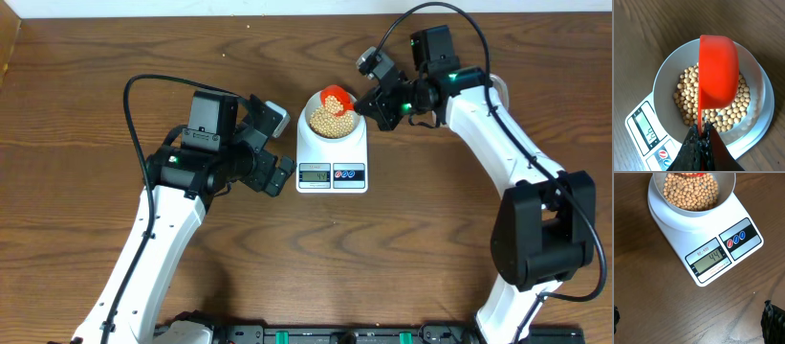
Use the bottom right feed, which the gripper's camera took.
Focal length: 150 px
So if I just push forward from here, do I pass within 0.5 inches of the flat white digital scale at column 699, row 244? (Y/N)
N.
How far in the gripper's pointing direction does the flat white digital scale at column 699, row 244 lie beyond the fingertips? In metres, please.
0.181 metres.
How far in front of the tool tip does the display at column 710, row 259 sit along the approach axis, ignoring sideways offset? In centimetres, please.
17.1 centimetres.
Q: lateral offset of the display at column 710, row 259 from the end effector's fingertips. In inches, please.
1.3 inches right.
